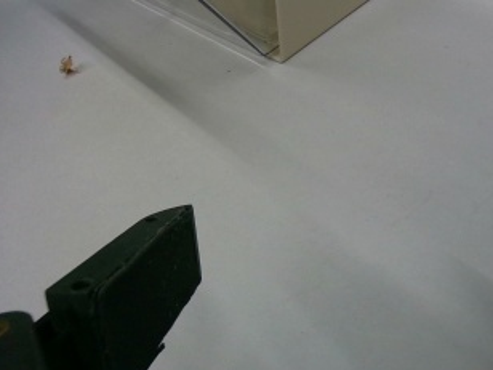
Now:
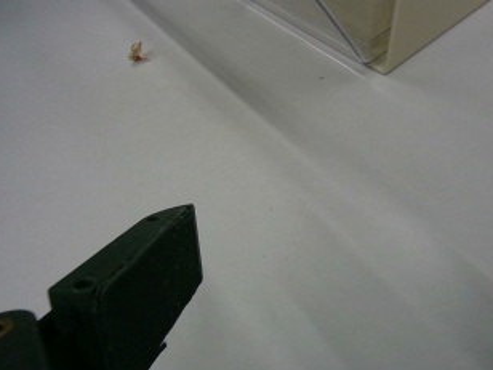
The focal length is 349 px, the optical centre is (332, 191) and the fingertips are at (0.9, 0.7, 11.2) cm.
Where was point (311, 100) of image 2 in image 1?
[219, 90]
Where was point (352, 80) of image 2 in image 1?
[255, 70]
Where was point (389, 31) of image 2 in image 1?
[277, 26]
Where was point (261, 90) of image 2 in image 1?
[179, 87]
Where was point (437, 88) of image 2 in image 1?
[326, 69]
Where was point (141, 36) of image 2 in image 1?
[70, 50]
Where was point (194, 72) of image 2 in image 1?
[120, 78]
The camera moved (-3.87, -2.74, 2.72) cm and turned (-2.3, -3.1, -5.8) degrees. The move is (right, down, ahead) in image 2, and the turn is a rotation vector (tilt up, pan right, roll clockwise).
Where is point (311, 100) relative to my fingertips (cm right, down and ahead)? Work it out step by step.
Match in image 1: (219, 90)
Lens distortion: small
Without the rotation = (219, 90) rotated by (2.3, 3.1, 5.8) degrees = (250, 66)
Parallax in x = 250 - 311 = -61 px
Pixels from centre = 250 - 332 = -82 px
Depth = (focal length × move right - pixels from centre × move ahead) / parallax = (349 × (-3.87) - (-82) × 2.72) / (-61) = (-1350.63 - (-223.04)) / (-61) = -1127.59 / (-61) = 18.5 cm
Right of the camera = (x - centre x) × depth / focal length = (311 - 332) × 18.5 / 349 = -1.1 cm
Down from the camera = (y - centre y) × depth / focal length = (100 - 191) × 18.5 / 349 = -4.8 cm
From the fingertips = (right, down, depth) - fingertips = (-1.1, -4.8, 18.5) - (0.9, 0.7, 11.2) = (-2.0, -5.5, 7.3) cm
Between the fingers? no
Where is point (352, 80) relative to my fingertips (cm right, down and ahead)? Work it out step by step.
Match in image 1: (255, 70)
Lens distortion: small
Without the rotation = (255, 70) rotated by (2.3, 3.1, 5.8) degrees = (287, 49)
Parallax in x = 287 - 352 = -65 px
Pixels from centre = 287 - 332 = -45 px
Depth = (focal length × move right - pixels from centre × move ahead) / parallax = (349 × (-3.87) - (-45) × 2.72) / (-65) = (-1350.63 - (-122.4)) / (-65) = -1228.23 / (-65) = 18.9 cm
Right of the camera = (x - centre x) × depth / focal length = (352 - 332) × 18.9 / 349 = 1.1 cm
Down from the camera = (y - centre y) × depth / focal length = (80 - 191) × 18.9 / 349 = -6.0 cm
From the fingertips = (right, down, depth) - fingertips = (1.1, -6.0, 18.9) - (0.9, 0.7, 11.2) = (0.2, -6.7, 7.7) cm
Between the fingers? no
